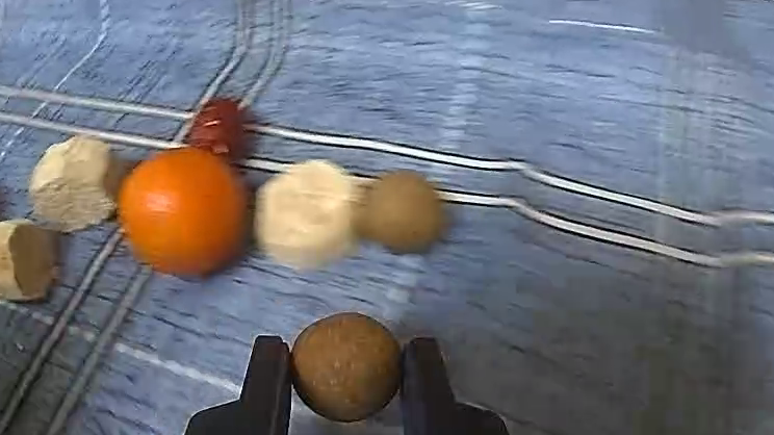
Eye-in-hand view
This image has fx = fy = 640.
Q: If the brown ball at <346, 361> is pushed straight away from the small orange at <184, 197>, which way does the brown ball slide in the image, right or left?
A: right
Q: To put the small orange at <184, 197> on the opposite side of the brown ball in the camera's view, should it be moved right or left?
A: right
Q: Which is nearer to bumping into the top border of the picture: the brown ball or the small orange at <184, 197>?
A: the small orange
